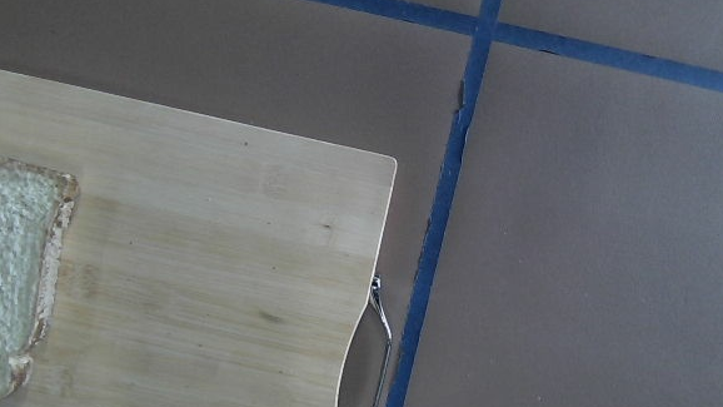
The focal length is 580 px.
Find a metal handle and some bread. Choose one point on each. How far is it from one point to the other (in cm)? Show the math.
Metal handle: pixel (374, 299), depth: about 32.9 cm
Bread: pixel (15, 204), depth: about 31.3 cm
Gap in the image plane: about 20.2 cm
Depth gap = 32.9 - 31.3 = 1.6 cm
Distance = sqrt(gap in the image plane^2 + depth gap^2) = sqrt(20.2^2 + 1.6^2) = 20.3 cm
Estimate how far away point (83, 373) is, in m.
0.33
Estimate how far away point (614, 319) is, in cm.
33.1
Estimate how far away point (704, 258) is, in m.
0.33
